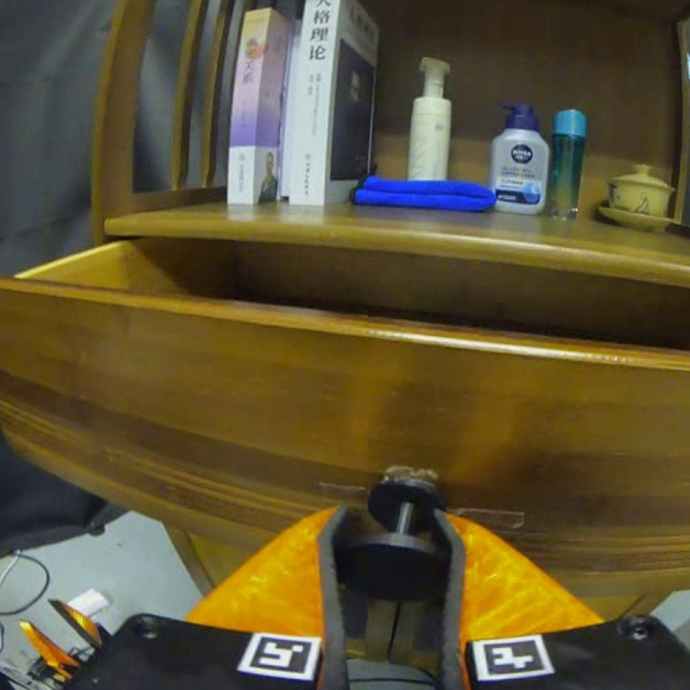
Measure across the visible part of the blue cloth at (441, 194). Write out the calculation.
Real size ≈ 13.4 cm
Endpoints: (356, 190), (497, 198)
Size in the image = sqrt((497 - 356)^2 + (198 - 190)^2) = 141 px
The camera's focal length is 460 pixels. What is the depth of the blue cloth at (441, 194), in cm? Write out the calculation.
Distance = focal length * real size / size in the image = 460 * 13.4 / 141 = 43.7 cm
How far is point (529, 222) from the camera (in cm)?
37.1
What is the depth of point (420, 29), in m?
0.48
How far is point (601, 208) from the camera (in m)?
0.46
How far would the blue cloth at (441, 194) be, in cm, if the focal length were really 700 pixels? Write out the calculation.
Distance = focal length * real size / size in the image = 700 * 13.4 / 141 = 66.5 cm
